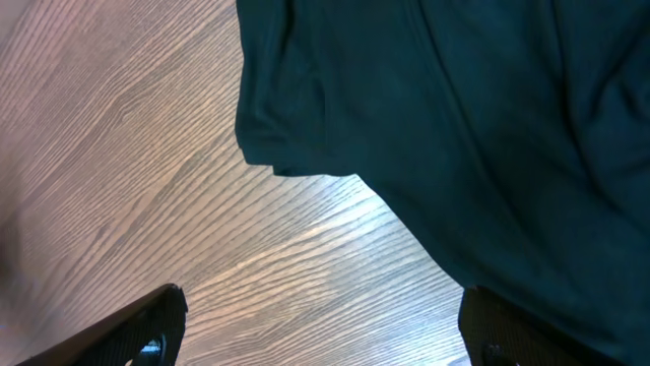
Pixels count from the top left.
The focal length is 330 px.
**Say how much deeper the spot at [69, 163] sits than the spot at [635, 113].**
about 20.0 centimetres

**Say how much deeper the spot at [130, 101] sits than the spot at [367, 273].**
about 5.2 centimetres

**Say how much deeper the spot at [86, 191] sits than the spot at [225, 235].**
about 5.4 centimetres

**Distance of the spot at [352, 325] from the lens?**
about 31.2 centimetres

**Kindly provide the distance between the spot at [86, 191] and the spot at [367, 273].**
about 34.7 centimetres

**Give the 3D distance separating the spot at [225, 235] and the spot at [69, 163].**
about 22.8 centimetres

